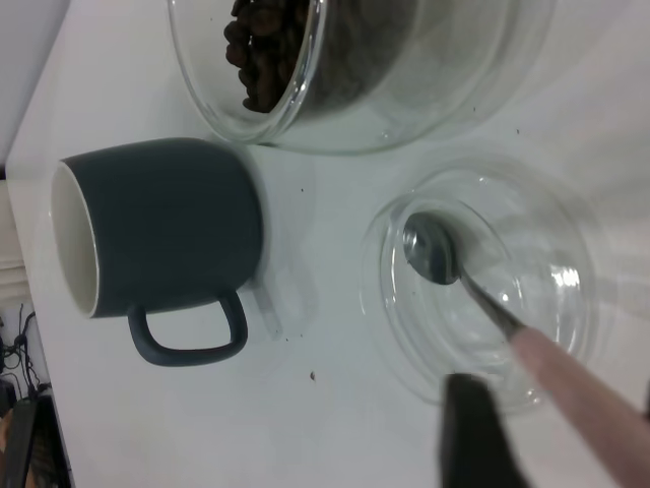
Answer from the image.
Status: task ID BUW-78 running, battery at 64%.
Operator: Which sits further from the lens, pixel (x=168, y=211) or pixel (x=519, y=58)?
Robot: pixel (x=168, y=211)
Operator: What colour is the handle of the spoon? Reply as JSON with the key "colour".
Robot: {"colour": "pink"}
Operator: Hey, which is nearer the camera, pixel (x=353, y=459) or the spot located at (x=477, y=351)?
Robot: the spot located at (x=477, y=351)
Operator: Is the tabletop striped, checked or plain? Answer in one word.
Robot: Plain
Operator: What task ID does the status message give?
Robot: The task ID is BUW-78.
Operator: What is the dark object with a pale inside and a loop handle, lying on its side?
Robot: It is a mug.
